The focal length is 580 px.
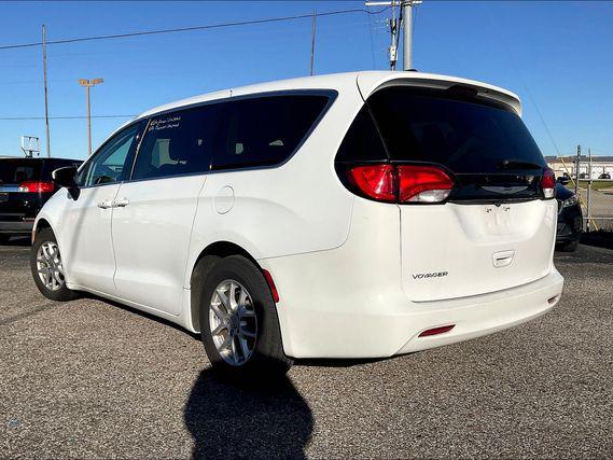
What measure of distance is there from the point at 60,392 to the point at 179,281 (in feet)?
3.22

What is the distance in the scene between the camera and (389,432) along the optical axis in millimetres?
2944

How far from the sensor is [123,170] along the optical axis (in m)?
4.77

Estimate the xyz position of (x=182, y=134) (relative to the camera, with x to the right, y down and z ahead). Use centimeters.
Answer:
(-91, -71, 426)

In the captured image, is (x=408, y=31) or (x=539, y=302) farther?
(x=408, y=31)

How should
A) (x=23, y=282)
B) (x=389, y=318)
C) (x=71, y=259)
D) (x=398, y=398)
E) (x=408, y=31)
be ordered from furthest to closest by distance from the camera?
(x=408, y=31), (x=23, y=282), (x=71, y=259), (x=398, y=398), (x=389, y=318)

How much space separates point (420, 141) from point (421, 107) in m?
0.28

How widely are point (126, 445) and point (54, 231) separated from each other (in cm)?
338

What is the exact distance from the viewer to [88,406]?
327 centimetres

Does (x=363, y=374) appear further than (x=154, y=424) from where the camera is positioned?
Yes

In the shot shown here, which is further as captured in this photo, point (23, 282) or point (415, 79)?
point (23, 282)

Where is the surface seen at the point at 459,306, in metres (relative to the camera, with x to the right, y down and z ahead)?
(0.80, 0.40, 3.03)

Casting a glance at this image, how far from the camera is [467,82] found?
3496 mm

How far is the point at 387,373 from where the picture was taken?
380cm

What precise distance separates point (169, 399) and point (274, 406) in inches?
24.7

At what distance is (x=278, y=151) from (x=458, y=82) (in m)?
1.15

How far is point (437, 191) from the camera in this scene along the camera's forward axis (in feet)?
9.75

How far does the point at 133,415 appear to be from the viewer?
10.3 ft

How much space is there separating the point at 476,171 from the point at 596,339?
90.2 inches

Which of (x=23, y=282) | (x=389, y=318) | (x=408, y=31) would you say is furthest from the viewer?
(x=408, y=31)

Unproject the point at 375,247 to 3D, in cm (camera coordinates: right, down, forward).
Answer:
(34, 9, 286)

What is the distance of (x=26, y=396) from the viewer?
3.42 m

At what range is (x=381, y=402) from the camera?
131 inches
